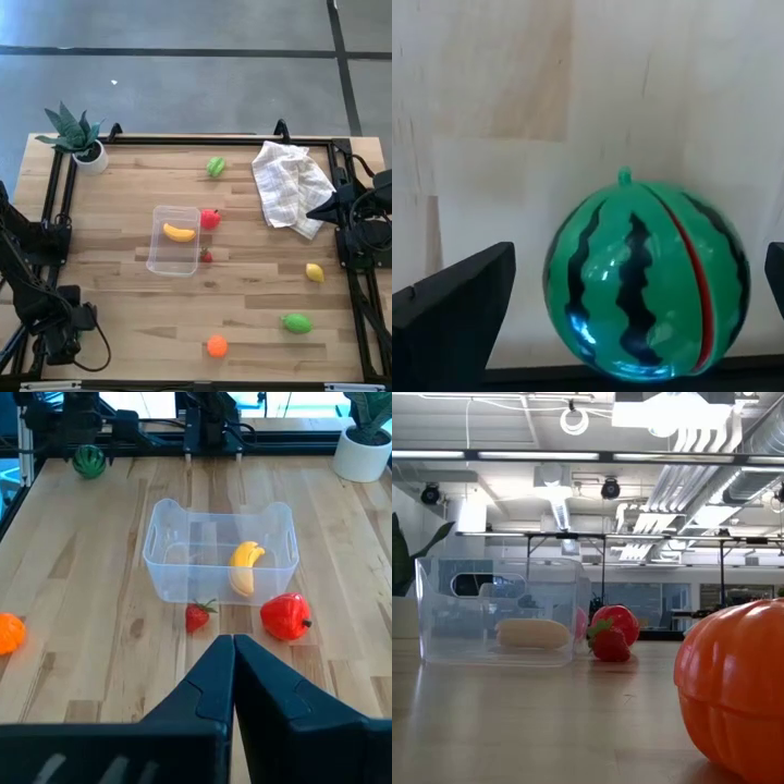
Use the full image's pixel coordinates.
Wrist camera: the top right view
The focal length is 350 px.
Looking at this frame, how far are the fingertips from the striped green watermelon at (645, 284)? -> Roughly 1.8 cm.
